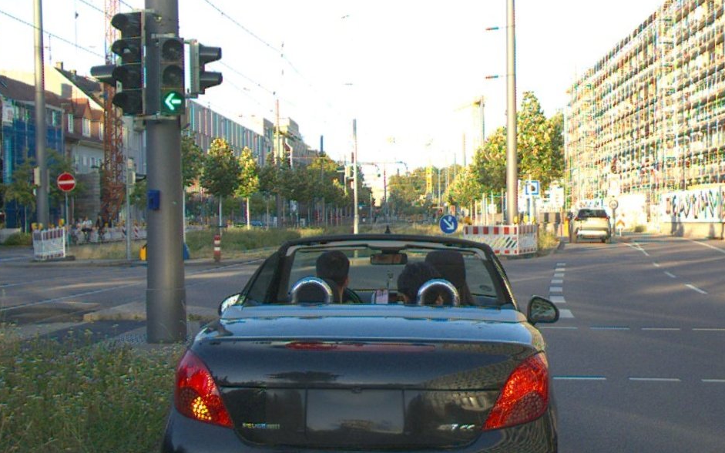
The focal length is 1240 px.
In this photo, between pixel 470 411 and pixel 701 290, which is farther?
pixel 701 290

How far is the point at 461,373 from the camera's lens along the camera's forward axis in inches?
197

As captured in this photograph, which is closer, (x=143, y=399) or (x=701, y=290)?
(x=143, y=399)

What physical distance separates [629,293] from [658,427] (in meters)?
15.1

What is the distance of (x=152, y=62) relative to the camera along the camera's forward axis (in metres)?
14.1

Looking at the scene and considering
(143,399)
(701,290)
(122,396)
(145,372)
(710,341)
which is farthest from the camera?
(701,290)

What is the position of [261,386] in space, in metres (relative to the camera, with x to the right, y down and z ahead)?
(-0.40, 0.60, 5.01)

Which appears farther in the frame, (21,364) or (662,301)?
(662,301)

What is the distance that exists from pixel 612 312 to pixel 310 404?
1485cm

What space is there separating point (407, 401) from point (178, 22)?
10.0m

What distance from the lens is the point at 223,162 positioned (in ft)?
223

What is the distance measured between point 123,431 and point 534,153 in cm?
3928

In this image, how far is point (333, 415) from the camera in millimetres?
4875

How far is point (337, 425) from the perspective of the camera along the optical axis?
4.99m

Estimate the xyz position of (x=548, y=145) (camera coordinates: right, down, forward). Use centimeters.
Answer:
(700, -290, 4626)

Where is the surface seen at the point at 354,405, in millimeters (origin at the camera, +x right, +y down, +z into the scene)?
(-28, 658, 4838)

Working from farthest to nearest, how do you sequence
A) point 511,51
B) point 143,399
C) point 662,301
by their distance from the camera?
point 511,51 → point 662,301 → point 143,399

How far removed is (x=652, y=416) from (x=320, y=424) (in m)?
5.15

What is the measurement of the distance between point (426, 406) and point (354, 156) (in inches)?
1508

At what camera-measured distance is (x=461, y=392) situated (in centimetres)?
497

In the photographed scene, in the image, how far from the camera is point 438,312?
565 cm

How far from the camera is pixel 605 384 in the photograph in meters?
11.0

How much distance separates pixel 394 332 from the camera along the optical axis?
492 centimetres
